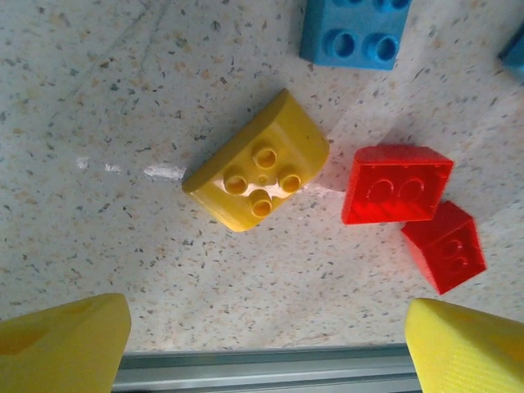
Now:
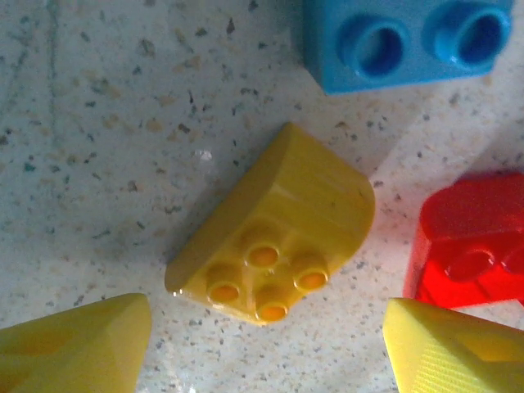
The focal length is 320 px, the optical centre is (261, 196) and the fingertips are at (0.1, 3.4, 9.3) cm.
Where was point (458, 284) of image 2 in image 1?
[373, 206]
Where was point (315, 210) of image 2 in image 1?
[298, 138]
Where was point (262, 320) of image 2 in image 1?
[250, 221]
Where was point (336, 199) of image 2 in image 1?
[309, 135]
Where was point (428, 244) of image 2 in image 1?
[358, 168]
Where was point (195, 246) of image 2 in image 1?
[209, 165]
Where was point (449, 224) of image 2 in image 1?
[370, 158]
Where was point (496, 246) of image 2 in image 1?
[395, 180]
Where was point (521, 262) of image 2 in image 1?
[407, 194]
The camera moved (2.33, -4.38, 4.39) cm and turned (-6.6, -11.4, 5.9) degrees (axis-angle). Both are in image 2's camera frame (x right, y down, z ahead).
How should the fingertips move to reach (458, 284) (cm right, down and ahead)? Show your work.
Same point in image 1: (373, 206)
Lens distortion: small
Corrected for the turn = (373, 206) rotated by (6.6, 11.4, -5.9) degrees = (450, 152)
Shift in y = 152 - 284 = -132 px
Pixels from centre = 152 - 196 = -44 px
Depth = (focal length × move down - pixels from centre × move ahead) / shift = (320 × (-4.38) - (-44) × 4.39) / (-132) = (-1401.6 - (-193.16)) / (-132) = -1208.44 / (-132) = 9.2 cm
Right of the camera = (x - centre x) × depth / focal length = (458 - 261) × 9.2 / 320 = 5.7 cm
Down from the camera = (y - centre y) × depth / focal length = (284 - 196) × 9.2 / 320 = 2.5 cm
From the fingertips = (right, down, depth) - fingertips = (5.7, 2.5, 9.2) - (0.1, 3.4, 9.3) = (5.6, -0.9, -0.1) cm
If I closed now, would that point be between the fingertips? no
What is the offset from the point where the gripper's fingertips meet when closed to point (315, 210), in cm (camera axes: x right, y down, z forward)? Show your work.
Same point in image 1: (298, 138)
Lens distortion: small
Corrected for the turn = (298, 138) rotated by (6.6, 11.4, -5.9) degrees = (358, 88)
Shift in y = 88 - 210 = -122 px
Pixels from centre = 88 - 196 = -108 px
Depth = (focal length × move down - pixels from centre × move ahead) / shift = (320 × (-4.38) - (-108) × 4.39) / (-122) = (-1401.6 - (-474.12)) / (-122) = -927.48 / (-122) = 7.6 cm
Right of the camera = (x - centre x) × depth / focal length = (315 - 261) × 7.6 / 320 = 1.3 cm
Down from the camera = (y - centre y) × depth / focal length = (210 - 196) × 7.6 / 320 = 0.3 cm
From the fingertips = (right, down, depth) - fingertips = (1.3, 0.3, 7.6) - (0.1, 3.4, 9.3) = (1.2, -3.1, -1.7) cm
If I closed now, would that point be between the fingertips? no
